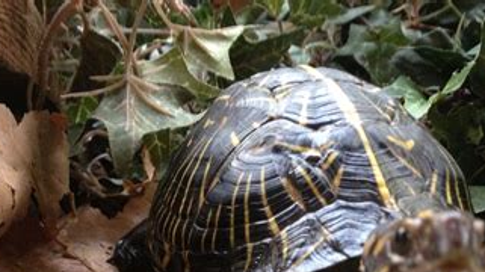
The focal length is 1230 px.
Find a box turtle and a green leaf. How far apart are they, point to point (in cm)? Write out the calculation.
Box turtle: pixel (307, 236), depth ≈ 39.5 cm
Green leaf: pixel (139, 115), depth ≈ 46.9 cm
Difference across the image ≈ 8.0 cm
Depth difference = 46.9 - 39.5 = 7.4 cm
Straight-line distance = sqrt(difference across the image^2 + depth difference^2) = sqrt(8.0^2 + 7.4^2) = 10.9 cm
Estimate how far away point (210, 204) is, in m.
0.427
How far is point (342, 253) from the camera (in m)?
0.384
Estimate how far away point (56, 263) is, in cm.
47.9
